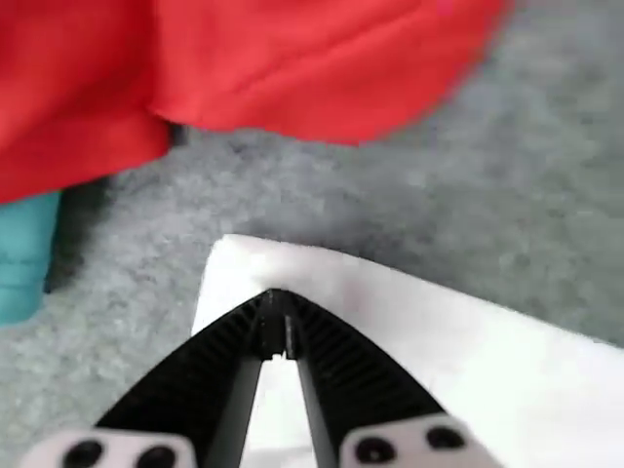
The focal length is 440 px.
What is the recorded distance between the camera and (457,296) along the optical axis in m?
0.13

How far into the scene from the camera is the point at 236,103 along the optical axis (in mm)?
81

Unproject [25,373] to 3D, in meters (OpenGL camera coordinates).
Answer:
(-0.087, -0.046, -0.141)

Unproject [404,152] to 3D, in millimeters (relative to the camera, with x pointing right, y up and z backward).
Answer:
(26, 19, -113)

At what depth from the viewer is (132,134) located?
0.10 meters

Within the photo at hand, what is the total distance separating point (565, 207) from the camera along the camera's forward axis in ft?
0.40

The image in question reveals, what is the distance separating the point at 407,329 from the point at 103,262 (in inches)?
3.56

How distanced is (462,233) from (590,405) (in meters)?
0.08

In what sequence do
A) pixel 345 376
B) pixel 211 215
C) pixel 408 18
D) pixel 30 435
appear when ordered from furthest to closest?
pixel 30 435
pixel 211 215
pixel 345 376
pixel 408 18

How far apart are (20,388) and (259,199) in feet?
0.34

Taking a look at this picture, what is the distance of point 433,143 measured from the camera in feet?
0.37

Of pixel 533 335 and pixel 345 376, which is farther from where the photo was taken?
pixel 533 335

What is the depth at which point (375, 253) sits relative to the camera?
0.411ft

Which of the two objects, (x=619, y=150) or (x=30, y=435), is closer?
(x=619, y=150)

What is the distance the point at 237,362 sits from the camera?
0.321 feet

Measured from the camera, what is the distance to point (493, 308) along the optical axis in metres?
0.13

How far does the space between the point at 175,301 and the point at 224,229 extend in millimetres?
28

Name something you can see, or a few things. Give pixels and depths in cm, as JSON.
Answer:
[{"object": "teal shirt", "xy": [25, 253], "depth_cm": 10.2}, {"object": "red shirt", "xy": [243, 58], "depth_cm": 7.1}, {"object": "white shirt", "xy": [438, 370], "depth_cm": 14.1}]
